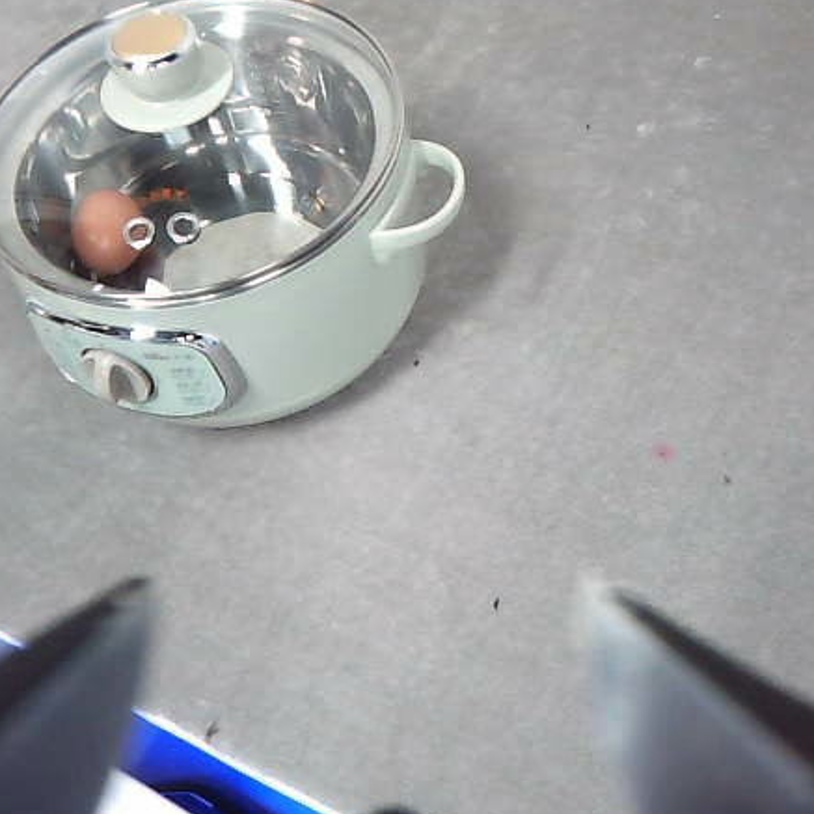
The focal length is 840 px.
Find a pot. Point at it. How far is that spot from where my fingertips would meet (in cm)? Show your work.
Where the fingertips would meet: pixel (390, 636), depth: about 12.3 cm
Pot: pixel (278, 347), depth: about 44.0 cm
Ahead = object depth - fingertip depth = 44.0 - 12.3 = 31.7 cm
Right of the fingertips: about -5.6 cm
Down from the fingertips: about -7.6 cm
Straight-line distance = sqrt(ahead^2 + right^2 + down^2) = sqrt(31.7^2 + (-5.6)^2 + (-7.6)^2) = 33.1 cm
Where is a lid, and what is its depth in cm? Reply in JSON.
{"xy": [192, 148], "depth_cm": 52.8}
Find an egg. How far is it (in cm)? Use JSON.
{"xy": [105, 231], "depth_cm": 49.3}
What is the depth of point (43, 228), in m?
0.473
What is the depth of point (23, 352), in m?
0.564
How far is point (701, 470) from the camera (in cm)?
47.1
